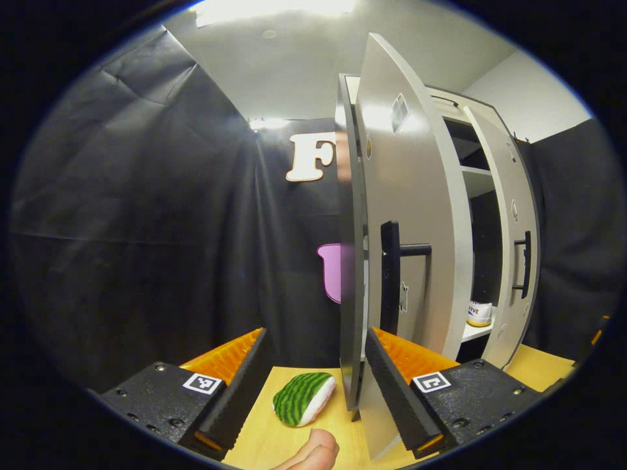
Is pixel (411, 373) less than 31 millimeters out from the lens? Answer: no
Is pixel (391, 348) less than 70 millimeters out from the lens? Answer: no
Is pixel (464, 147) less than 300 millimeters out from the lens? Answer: no
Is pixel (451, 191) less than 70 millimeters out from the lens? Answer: no
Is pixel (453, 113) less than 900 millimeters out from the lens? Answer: yes
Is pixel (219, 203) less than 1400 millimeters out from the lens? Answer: yes
